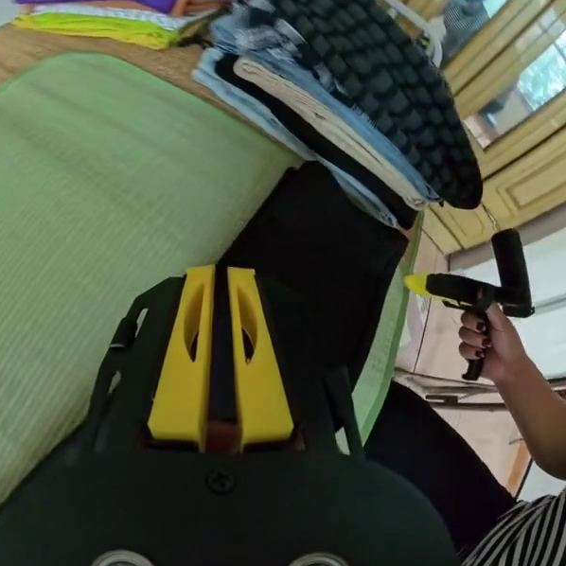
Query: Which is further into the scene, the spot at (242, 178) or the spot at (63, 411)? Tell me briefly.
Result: the spot at (242, 178)
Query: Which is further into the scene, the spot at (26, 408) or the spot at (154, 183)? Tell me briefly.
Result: the spot at (154, 183)
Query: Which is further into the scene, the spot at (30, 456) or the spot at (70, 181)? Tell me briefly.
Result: the spot at (70, 181)
